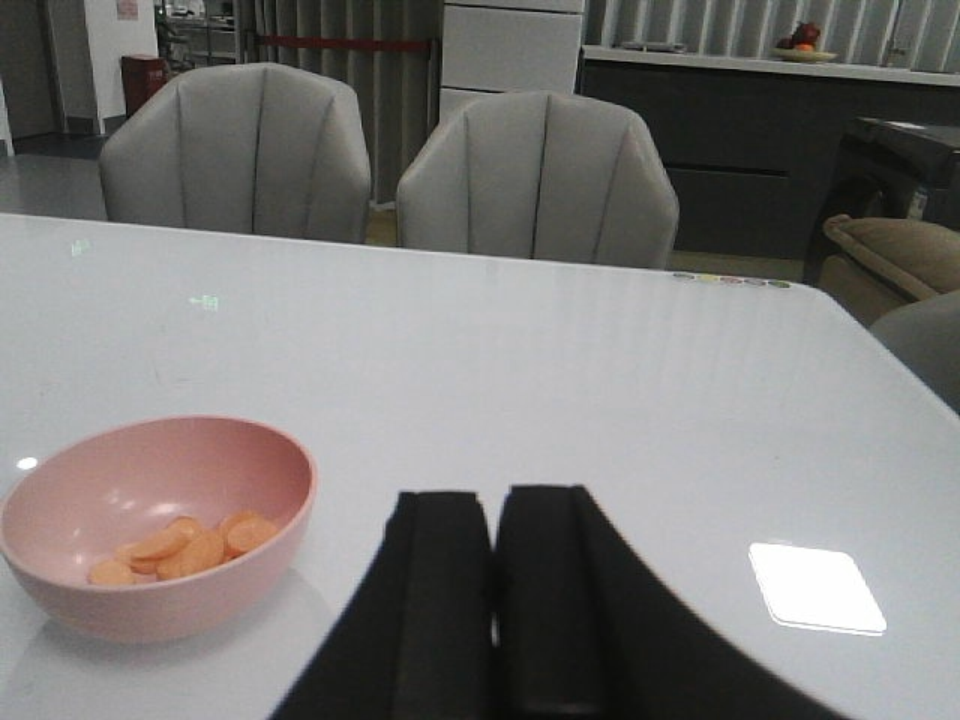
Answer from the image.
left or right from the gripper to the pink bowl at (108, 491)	left
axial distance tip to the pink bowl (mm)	223
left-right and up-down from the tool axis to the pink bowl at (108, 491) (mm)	left by 188, down by 129
